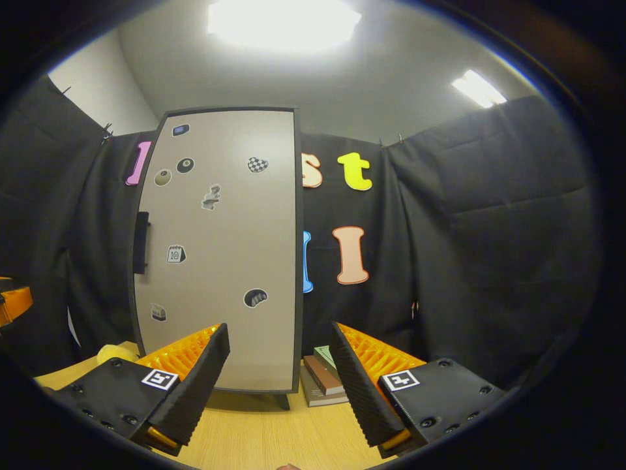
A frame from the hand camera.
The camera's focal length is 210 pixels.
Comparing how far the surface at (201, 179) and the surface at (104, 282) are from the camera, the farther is the surface at (104, 282).
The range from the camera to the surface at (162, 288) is 33.8 cm.
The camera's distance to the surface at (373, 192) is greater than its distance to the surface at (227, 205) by 68.7 cm.
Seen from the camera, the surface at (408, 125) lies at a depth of 244.1 cm.
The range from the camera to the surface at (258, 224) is 40.2 cm.
